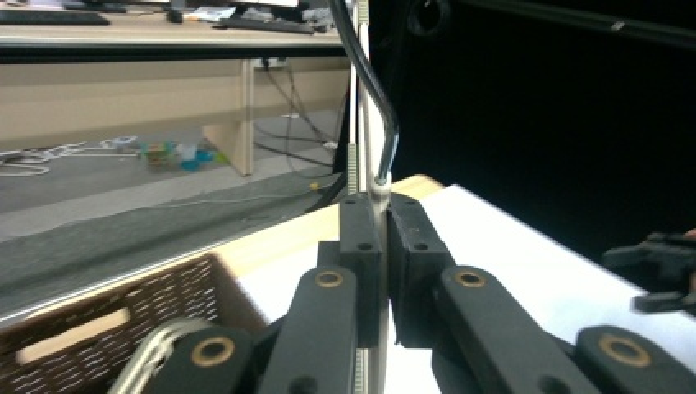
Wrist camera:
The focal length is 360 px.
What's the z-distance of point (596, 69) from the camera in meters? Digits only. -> 1.00
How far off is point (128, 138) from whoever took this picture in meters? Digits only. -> 2.03
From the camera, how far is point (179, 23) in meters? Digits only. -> 1.34
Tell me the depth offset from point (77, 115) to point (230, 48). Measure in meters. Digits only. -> -0.28
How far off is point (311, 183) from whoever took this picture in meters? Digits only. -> 1.99
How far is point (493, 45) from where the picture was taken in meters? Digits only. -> 1.19
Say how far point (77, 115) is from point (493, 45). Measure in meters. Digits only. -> 1.55
